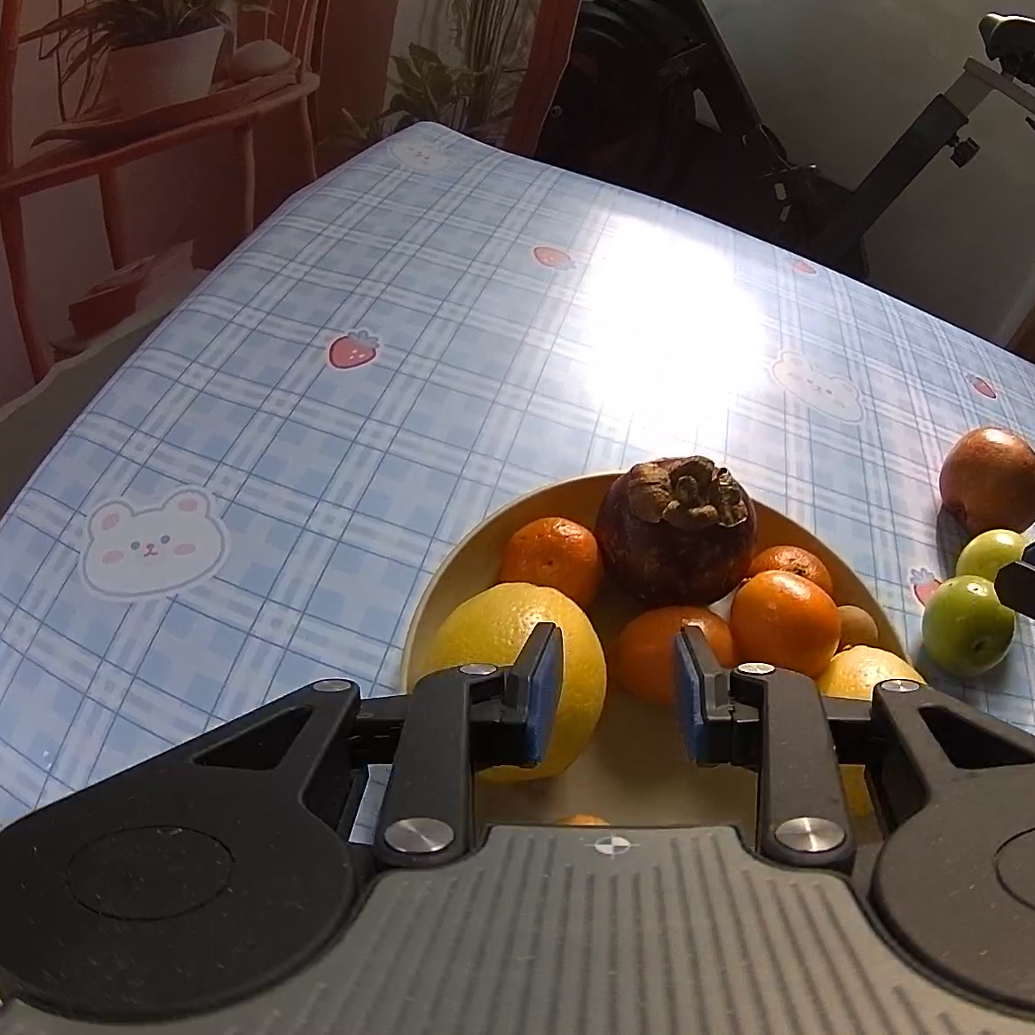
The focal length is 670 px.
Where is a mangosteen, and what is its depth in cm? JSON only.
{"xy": [674, 527], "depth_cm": 22.4}
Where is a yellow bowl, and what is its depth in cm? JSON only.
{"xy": [635, 776], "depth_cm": 21.2}
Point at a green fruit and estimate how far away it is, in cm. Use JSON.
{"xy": [970, 628], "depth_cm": 25.8}
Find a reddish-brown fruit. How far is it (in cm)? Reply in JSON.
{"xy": [990, 479], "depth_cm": 31.8}
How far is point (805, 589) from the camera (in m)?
0.219
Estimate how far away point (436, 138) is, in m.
0.504
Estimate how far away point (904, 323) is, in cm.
50.2
